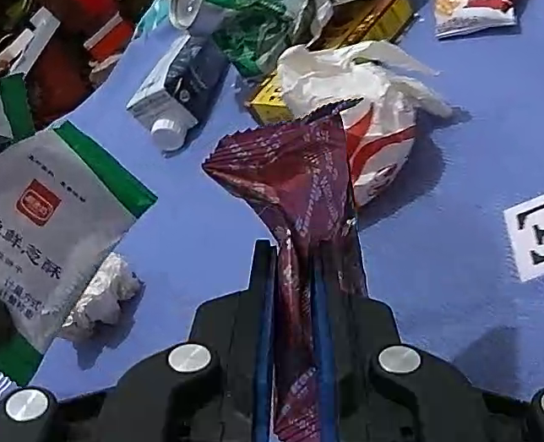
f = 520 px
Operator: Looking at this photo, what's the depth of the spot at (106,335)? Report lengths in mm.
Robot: 314 millimeters.
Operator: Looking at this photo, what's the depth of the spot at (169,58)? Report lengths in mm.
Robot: 434 millimeters.
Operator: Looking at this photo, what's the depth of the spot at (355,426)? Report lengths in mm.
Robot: 72 millimeters.
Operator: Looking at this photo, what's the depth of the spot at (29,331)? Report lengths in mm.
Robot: 172 millimeters.
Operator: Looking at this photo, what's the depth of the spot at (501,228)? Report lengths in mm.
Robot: 193 millimeters.
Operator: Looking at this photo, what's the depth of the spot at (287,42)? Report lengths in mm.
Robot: 370 millimeters.
